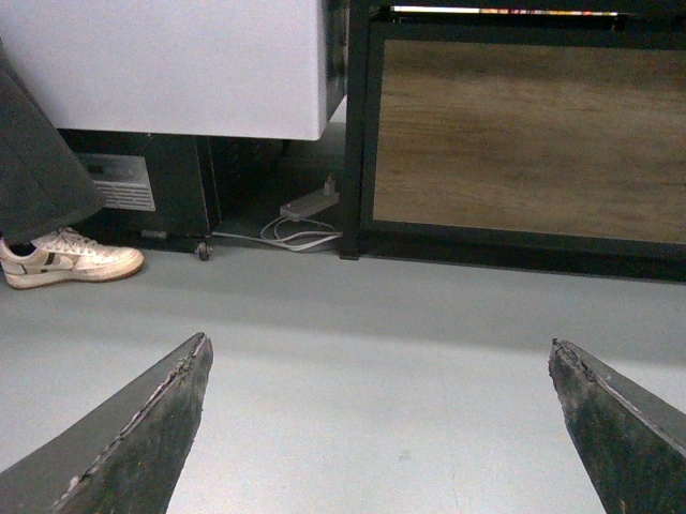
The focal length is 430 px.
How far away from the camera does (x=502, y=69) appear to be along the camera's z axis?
84.8 cm

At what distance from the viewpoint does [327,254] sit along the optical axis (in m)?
1.14

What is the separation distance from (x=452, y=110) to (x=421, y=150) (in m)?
0.11

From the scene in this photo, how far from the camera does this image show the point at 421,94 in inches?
35.18

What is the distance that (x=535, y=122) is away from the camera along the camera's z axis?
897mm

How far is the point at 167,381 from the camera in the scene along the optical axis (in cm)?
8.0

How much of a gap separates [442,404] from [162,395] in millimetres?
736

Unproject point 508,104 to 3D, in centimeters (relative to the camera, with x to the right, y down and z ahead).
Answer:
(34.5, -32.7, 88.4)

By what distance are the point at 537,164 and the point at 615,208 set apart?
22.4 centimetres

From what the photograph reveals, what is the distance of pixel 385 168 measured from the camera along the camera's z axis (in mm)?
992

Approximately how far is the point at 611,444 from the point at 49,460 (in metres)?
0.10

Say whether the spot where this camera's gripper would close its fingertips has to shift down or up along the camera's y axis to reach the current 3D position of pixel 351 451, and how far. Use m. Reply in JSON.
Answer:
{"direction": "down", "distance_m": 0.278}

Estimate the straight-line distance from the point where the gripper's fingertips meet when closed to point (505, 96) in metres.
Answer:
0.92

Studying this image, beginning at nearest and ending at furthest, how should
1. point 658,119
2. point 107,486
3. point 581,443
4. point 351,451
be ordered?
point 107,486 → point 581,443 → point 351,451 → point 658,119

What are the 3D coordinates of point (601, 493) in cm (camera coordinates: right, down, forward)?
(5.1, 4.6, 8.4)

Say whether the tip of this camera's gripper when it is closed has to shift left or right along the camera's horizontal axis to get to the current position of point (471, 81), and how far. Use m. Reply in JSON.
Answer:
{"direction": "right", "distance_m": 0.253}

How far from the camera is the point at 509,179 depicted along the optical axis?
0.97 meters

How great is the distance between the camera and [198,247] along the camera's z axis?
1083mm

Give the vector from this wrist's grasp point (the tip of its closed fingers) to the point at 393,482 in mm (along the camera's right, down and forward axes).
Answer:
(67, 307, 530)

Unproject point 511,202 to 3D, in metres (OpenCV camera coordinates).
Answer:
(0.399, -0.138, 1.006)

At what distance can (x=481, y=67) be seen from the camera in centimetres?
85.1

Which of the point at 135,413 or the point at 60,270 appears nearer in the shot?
the point at 135,413

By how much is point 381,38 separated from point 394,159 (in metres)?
0.25

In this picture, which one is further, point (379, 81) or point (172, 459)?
point (379, 81)

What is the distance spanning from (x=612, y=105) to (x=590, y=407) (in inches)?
38.79

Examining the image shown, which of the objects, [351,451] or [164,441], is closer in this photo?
[164,441]

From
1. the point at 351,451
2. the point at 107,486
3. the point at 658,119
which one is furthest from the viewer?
the point at 658,119
